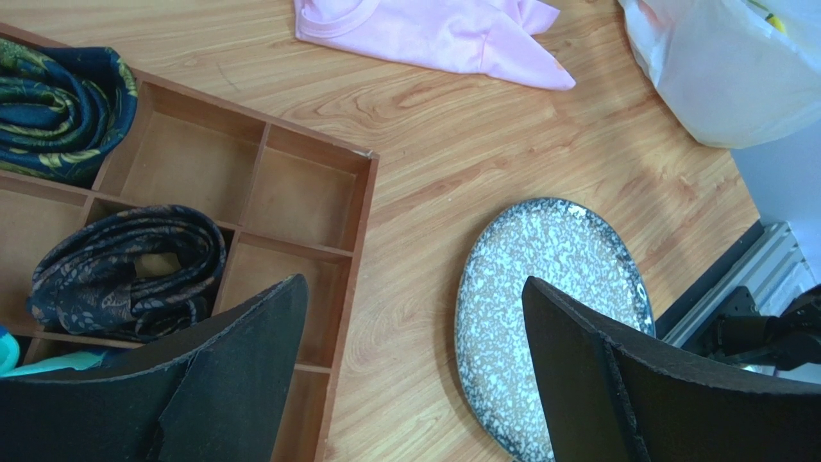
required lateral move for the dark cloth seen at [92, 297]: left
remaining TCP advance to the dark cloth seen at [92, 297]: 34 millimeters
